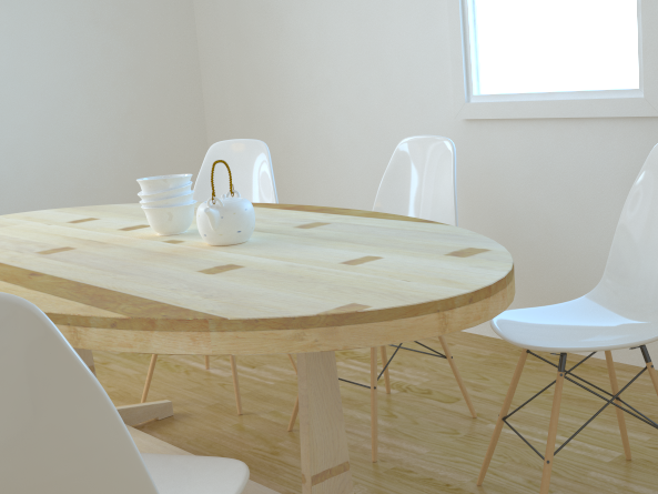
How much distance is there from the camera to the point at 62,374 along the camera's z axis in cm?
129

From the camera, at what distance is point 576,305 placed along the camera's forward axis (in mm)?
2591

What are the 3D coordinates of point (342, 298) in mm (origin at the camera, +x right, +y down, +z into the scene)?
(25, 93, 1800)

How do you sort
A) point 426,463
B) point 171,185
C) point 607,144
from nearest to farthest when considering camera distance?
point 171,185 → point 426,463 → point 607,144

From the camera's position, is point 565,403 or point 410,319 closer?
point 410,319

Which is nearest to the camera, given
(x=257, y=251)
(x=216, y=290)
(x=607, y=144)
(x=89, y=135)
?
(x=216, y=290)

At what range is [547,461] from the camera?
7.47ft

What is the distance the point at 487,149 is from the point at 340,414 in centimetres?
192

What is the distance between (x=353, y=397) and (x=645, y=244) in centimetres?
131

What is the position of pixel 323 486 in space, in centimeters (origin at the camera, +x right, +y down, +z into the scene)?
(-1, 53, 219)

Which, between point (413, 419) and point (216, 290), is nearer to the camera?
point (216, 290)

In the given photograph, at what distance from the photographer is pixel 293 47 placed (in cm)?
467

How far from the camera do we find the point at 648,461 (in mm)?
2705

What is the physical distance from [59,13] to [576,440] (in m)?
3.25

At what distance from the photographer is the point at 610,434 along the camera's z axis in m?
2.91

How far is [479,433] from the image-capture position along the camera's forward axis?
3016mm

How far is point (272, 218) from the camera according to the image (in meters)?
2.85

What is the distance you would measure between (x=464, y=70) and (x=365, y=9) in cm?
66

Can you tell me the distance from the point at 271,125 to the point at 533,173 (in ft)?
5.40

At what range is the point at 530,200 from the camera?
147 inches

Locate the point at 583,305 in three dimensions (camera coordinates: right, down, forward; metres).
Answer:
(0.67, 0.16, 2.59)

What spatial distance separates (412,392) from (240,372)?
758 millimetres

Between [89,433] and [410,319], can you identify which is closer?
[89,433]
